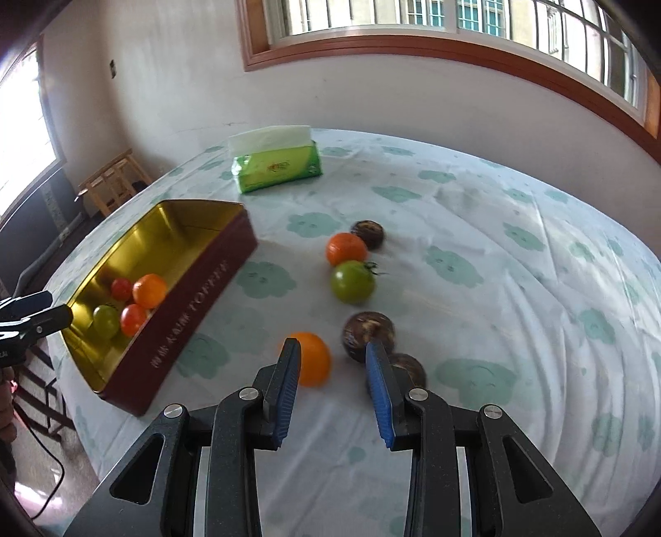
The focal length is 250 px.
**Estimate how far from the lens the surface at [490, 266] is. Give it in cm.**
22.9 cm

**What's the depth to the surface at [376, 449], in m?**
0.137 m

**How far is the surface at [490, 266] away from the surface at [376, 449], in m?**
0.207 m

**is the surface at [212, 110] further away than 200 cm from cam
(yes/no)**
no

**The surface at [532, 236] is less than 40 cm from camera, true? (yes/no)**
yes

